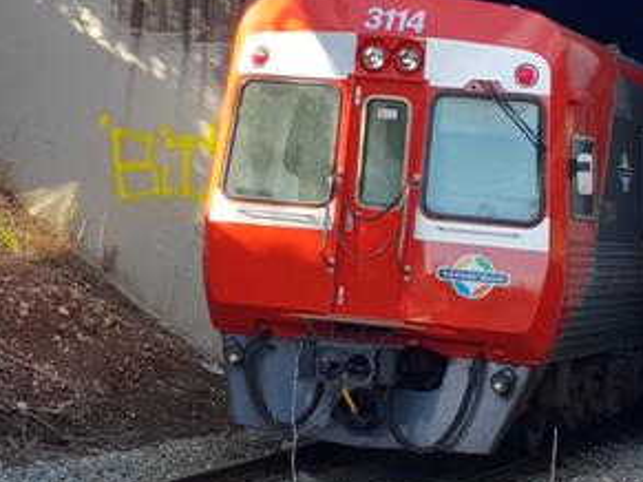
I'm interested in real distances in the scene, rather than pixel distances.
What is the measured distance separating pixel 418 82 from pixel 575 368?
288 cm

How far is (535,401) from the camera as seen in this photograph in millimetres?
12074

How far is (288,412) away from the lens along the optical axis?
11096 millimetres

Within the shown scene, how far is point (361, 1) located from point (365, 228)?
1.55 m

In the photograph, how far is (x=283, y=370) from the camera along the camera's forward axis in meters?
11.1

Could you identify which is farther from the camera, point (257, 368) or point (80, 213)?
point (80, 213)

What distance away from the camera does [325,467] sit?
1217 cm

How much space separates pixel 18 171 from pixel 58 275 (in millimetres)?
1527

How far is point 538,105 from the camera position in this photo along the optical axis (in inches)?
424

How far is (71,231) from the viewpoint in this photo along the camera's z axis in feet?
51.4

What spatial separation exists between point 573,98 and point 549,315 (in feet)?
4.88

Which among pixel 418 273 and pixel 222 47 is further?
pixel 222 47

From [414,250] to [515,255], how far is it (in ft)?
2.15

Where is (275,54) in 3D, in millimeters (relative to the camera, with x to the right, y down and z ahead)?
(-315, -1267, 11195)

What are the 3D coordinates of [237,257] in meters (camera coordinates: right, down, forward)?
(-0.56, 0.11, 11.05)

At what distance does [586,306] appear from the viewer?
38.2ft

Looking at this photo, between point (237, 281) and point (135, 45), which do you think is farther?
point (135, 45)

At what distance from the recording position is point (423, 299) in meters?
10.7

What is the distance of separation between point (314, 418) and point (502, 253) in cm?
168

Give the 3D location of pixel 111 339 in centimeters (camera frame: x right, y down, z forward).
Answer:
(-181, 85, 1419)

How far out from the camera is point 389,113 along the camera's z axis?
10.9m
